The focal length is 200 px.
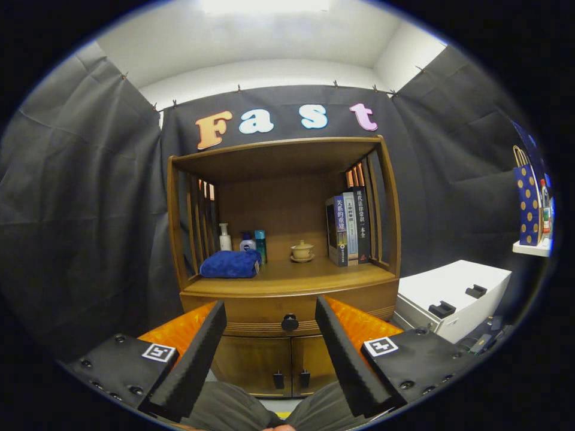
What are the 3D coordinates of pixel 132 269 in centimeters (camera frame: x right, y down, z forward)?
(-86.3, 34.0, 80.5)

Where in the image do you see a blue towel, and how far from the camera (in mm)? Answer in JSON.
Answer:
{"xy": [230, 264], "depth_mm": 563}

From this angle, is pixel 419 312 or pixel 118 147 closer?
pixel 419 312

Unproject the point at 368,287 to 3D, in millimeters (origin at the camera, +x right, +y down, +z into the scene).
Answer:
(204, 199, 424)

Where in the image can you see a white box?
(451, 296)

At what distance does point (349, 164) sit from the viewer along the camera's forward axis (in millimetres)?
694

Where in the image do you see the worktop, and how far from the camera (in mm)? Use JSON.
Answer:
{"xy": [293, 278], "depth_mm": 536}

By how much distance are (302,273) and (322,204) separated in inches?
14.50

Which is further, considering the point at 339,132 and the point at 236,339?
the point at 339,132

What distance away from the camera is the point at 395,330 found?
0.253 ft

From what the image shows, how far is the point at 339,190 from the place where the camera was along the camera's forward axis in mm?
821

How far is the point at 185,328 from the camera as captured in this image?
8.5 cm

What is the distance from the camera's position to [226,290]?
0.455m

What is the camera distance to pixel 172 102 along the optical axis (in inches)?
46.68

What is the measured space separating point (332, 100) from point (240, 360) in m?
1.615

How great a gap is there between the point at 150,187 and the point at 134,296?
0.833 meters

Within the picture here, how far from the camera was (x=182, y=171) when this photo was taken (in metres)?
0.570

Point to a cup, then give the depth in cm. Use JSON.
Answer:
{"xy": [302, 250], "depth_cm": 71.0}

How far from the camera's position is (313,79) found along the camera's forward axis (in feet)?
3.815

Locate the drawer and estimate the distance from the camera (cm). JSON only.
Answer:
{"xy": [263, 311], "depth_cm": 42.2}

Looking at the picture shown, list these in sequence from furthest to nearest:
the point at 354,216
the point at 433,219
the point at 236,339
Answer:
the point at 433,219
the point at 354,216
the point at 236,339

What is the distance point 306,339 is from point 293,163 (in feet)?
2.005
